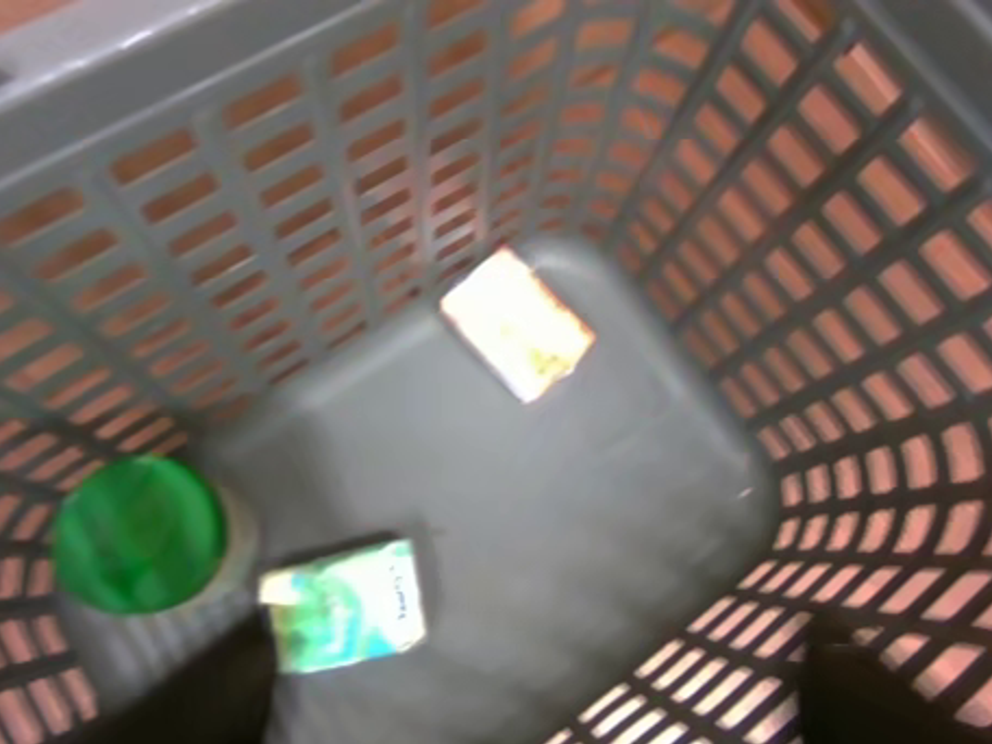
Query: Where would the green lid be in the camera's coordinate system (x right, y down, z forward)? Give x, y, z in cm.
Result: (-15.4, 5.4, 29.8)
